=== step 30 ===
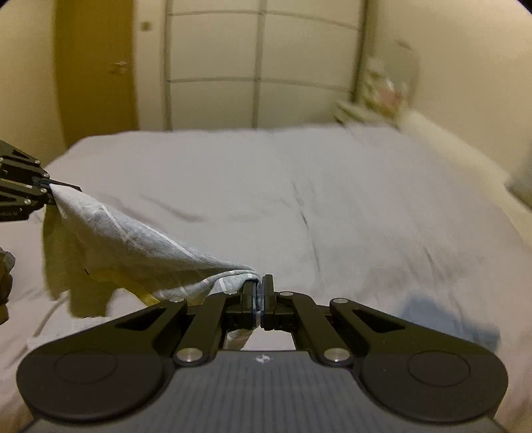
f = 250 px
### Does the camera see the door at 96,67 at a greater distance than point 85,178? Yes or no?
Yes

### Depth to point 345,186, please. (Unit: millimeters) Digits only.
723

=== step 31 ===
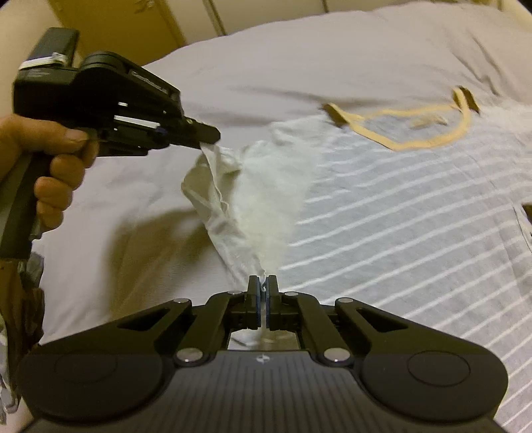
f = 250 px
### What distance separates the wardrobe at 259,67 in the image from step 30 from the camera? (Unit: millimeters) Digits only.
1868

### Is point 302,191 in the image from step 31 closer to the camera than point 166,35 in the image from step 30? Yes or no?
Yes

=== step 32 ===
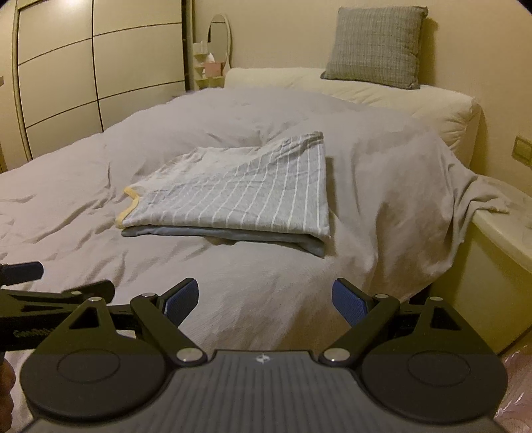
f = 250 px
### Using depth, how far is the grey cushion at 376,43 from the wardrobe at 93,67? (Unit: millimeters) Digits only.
1963

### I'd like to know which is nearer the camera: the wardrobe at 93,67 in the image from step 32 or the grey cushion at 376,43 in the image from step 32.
grey cushion

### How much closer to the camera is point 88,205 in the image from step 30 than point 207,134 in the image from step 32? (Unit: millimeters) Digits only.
413

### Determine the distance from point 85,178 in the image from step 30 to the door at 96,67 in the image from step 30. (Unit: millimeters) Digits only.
1861

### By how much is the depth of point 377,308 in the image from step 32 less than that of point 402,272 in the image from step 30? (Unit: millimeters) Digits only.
427

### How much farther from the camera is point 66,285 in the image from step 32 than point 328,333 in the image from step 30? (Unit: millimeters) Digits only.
173

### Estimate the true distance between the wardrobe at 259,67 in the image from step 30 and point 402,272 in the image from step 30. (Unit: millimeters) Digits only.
2087

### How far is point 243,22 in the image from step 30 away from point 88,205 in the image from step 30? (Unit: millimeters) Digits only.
2243

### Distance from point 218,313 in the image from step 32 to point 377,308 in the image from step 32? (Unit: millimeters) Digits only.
178

